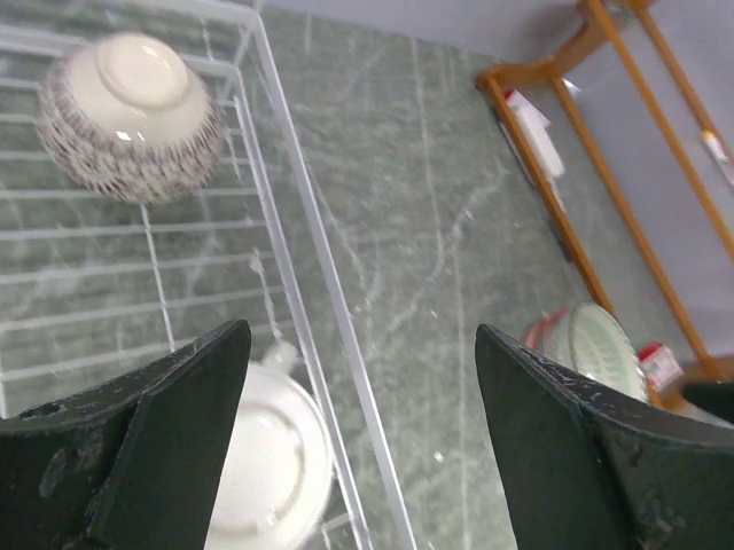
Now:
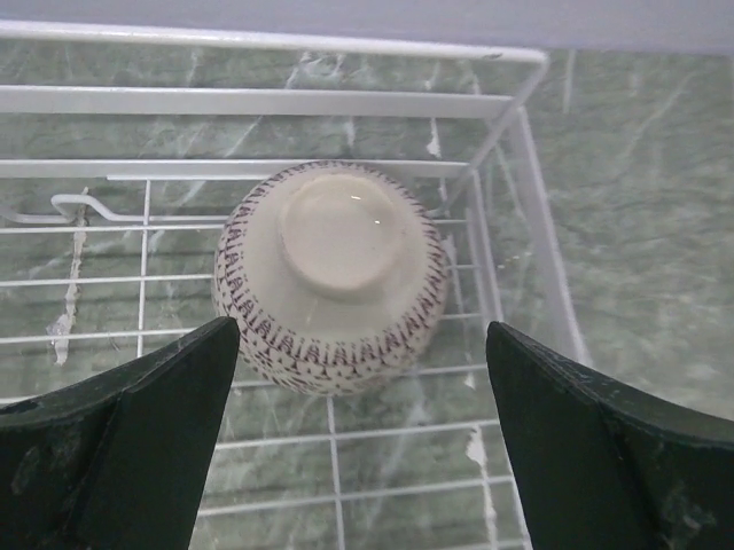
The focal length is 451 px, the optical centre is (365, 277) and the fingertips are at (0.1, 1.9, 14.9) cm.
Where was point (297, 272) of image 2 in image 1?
[115, 88]
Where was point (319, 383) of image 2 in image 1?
[135, 182]
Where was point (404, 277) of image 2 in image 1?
[190, 108]
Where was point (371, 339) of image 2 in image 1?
[171, 145]
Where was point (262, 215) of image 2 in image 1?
[83, 57]
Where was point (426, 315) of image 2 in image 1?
[208, 140]
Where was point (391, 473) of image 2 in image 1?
[195, 279]
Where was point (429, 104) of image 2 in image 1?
[197, 6]
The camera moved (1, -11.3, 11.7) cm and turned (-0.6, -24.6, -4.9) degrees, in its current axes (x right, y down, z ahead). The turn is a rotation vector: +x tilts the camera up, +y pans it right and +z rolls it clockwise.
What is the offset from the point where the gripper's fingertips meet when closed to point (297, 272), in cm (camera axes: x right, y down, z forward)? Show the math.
In image 1: (115, 88)
Lens distortion: small
With the camera's turn undone = (115, 88) rotated by (0.6, 24.6, 4.9) degrees = (344, 94)
Shift in y = 94 - 272 = -178 px
Pixels from centre = 94 - 277 = -183 px
Depth = (focal length × move down - pixels from centre × move ahead) / shift = (451 × (-11.3) - (-183) × 11.7) / (-178) = (-5096.3 - (-2141.1)) / (-178) = -2955.2 / (-178) = 16.6 cm
Right of the camera = (x - centre x) × depth / focal length = (297 - 365) × 16.6 / 451 = -2.5 cm
Down from the camera = (y - centre y) × depth / focal length = (272 - 277) × 16.6 / 451 = -0.2 cm
Offset = (right, down, depth) - fingertips = (-2.5, -0.2, 16.6) - (0.1, 1.9, 14.9) = (-2.6, -2.1, 1.7) cm
Would the fingertips close on that exact spot? no
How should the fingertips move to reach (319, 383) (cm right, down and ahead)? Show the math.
In image 1: (135, 182)
Lens distortion: small
With the camera's turn undone = (135, 182) rotated by (0.6, 24.6, 4.9) degrees = (353, 178)
Shift in y = 178 - 383 = -205 px
Pixels from centre = 178 - 277 = -99 px
Depth = (focal length × move down - pixels from centre × move ahead) / shift = (451 × (-11.3) - (-99) × 11.7) / (-205) = (-5096.3 - (-1158.3)) / (-205) = -3938 / (-205) = 19.2 cm
Right of the camera = (x - centre x) × depth / focal length = (319 - 365) × 19.2 / 451 = -2.0 cm
Down from the camera = (y - centre y) × depth / focal length = (383 - 277) × 19.2 / 451 = 4.5 cm
Offset = (right, down, depth) - fingertips = (-2.0, 4.5, 19.2) - (0.1, 1.9, 14.9) = (-2.1, 2.6, 4.3) cm
Would the fingertips close on that exact spot? no
